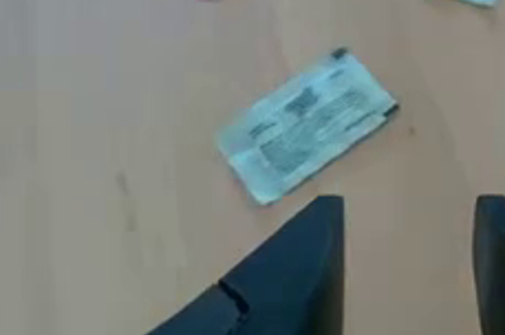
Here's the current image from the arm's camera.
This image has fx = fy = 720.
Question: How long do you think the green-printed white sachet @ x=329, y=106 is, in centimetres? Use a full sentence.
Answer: At full length, the green-printed white sachet @ x=329, y=106 measures close to 6.0 cm.

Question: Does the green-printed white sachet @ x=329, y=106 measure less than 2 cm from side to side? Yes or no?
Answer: no

